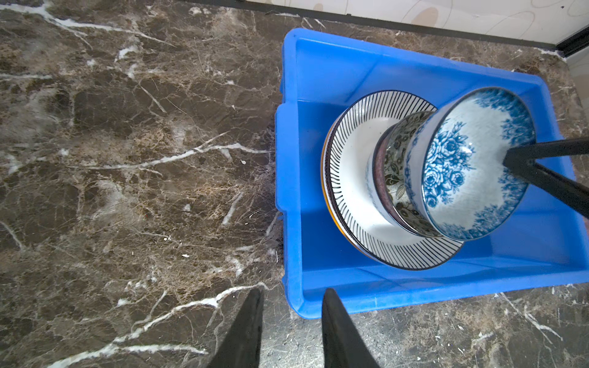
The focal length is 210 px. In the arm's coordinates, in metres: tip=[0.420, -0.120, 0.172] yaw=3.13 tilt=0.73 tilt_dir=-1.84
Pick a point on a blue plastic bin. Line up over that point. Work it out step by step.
Blue plastic bin: pixel (534, 253)
Going straight down, the gripper lands at: (259, 262)
Gap right in the image ≈ 0.361 m
Gap up in the image ≈ 0.005 m
Image right, in the arm's axes = (cos(yaw), sin(yaw)) = (cos(3.13), sin(3.13)) = (-1.000, 0.012)
Image up, in the arm's axes = (-sin(yaw), cos(yaw)) = (-0.012, -1.000)
Move = gap right × image right + gap up × image up = 0.361 × (-1.000, 0.012) + 0.005 × (-0.012, -1.000) = (-0.361, -0.001) m
Target = tip + move = (0.420, -0.120) + (-0.361, -0.001) = (0.059, -0.121) m
Distance to move = √((-0.361)² + (-0.001)²) = 0.361 m
Lined up before moving (within 0.02 m)? 0.361 ≥ 0.02, so no
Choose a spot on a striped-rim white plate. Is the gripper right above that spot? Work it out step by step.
Striped-rim white plate: pixel (406, 251)
Going straight down, the gripper lands at: (259, 262)
Gap right in the image ≈ 0.166 m
Gap up in the image ≈ 0.012 m
Image right, in the arm's axes = (cos(yaw), sin(yaw)) = (cos(3.13), sin(3.13)) = (-1.000, 0.012)
Image up, in the arm's axes = (-sin(yaw), cos(yaw)) = (-0.012, -1.000)
Move = gap right × image right + gap up × image up = 0.166 × (-1.000, 0.012) + 0.012 × (-0.012, -1.000) = (-0.166, -0.010) m
Target = tip + move = (0.420, -0.120) + (-0.166, -0.010) = (0.254, -0.130) m
Distance to move = √((-0.166)² + (-0.010)²) = 0.166 m
Lined up (within 0.02 m)? 0.166 ≥ 0.02, so no
